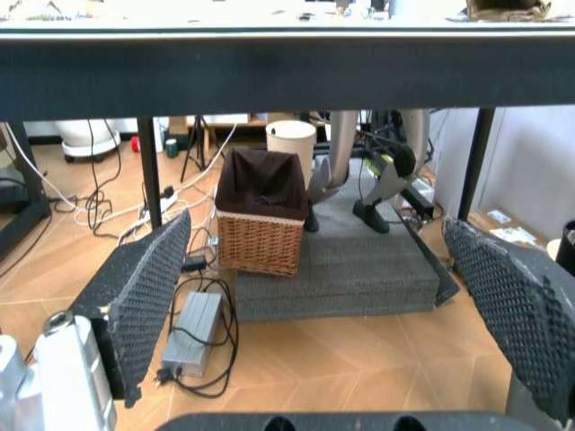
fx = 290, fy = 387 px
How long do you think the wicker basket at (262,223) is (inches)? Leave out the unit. 11.4
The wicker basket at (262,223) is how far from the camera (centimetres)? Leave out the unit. 99.6
